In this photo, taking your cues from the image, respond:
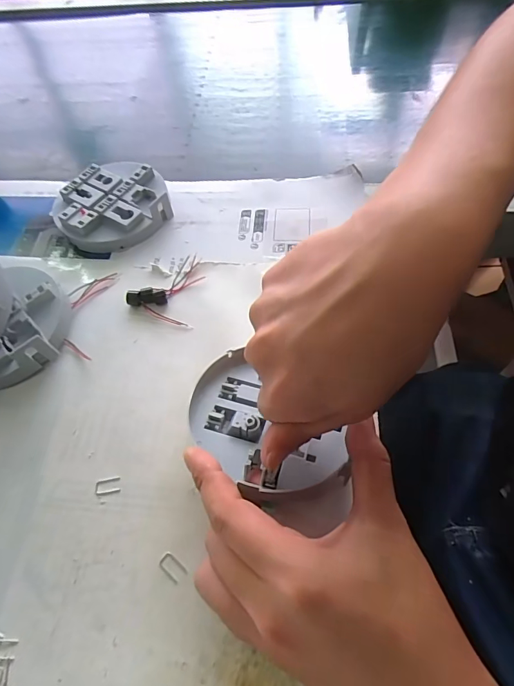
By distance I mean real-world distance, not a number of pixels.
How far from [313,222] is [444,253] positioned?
213mm

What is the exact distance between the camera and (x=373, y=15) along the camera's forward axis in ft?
1.935

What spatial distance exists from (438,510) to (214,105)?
488 mm

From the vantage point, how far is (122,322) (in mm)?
335

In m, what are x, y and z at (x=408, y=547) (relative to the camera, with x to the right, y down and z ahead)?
(0.073, 0.099, 0.205)

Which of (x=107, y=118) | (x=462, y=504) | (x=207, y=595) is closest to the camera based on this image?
(x=207, y=595)

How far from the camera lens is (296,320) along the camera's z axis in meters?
0.196

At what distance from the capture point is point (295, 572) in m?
0.177

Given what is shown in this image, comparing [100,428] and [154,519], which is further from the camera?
[100,428]

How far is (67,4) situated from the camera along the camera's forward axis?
2.152 feet

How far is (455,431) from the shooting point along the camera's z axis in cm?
38.3

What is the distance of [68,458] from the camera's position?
284 millimetres

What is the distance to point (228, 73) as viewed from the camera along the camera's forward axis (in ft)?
1.749

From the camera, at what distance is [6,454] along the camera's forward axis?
0.940 feet

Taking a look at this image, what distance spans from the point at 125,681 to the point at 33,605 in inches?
2.68

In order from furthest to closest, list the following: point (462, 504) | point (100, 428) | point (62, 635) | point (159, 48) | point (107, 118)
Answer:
point (159, 48)
point (107, 118)
point (462, 504)
point (100, 428)
point (62, 635)

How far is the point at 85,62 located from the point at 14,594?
635 mm

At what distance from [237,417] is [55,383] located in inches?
5.72

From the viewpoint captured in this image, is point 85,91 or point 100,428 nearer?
point 100,428

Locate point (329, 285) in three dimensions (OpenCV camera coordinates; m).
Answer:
(0.032, -0.026, 0.190)

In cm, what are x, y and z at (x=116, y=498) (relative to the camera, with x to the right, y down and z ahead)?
(-8.9, 9.9, 26.9)

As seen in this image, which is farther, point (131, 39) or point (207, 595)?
point (131, 39)

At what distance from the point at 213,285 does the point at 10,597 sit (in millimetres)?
245
